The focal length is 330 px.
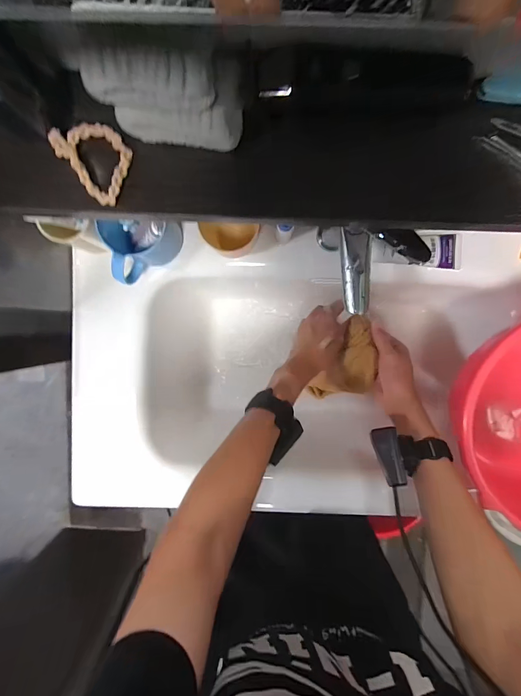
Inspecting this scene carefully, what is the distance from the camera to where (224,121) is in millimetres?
227

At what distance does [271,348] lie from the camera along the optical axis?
0.665 metres

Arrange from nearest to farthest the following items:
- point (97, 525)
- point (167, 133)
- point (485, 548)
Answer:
point (167, 133), point (485, 548), point (97, 525)

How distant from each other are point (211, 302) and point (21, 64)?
0.433 m

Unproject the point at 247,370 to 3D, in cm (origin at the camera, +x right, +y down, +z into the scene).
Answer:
(-2.5, 4.5, 66.3)

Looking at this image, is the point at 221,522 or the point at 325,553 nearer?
the point at 221,522

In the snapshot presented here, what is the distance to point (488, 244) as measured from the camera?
0.543 m

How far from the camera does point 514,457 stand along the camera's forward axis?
532 millimetres

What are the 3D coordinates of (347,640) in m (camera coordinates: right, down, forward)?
(0.081, 0.270, 0.308)

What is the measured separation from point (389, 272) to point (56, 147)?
1.582ft

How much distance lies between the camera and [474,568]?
337 mm

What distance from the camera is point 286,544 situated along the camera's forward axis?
47.6cm

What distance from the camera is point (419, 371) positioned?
0.643 m

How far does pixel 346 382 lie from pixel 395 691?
38.3 cm

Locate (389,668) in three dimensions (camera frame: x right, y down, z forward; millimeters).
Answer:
(107, 265, 276)

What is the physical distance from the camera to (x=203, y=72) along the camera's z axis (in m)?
0.201

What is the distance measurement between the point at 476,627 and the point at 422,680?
0.087m

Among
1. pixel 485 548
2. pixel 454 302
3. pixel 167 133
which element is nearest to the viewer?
pixel 167 133

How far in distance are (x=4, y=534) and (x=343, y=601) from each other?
1.572 m

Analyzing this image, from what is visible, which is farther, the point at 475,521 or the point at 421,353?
the point at 421,353

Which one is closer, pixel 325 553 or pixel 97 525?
pixel 325 553

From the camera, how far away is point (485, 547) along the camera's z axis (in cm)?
34.4

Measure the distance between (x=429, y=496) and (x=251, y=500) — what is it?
21.3cm
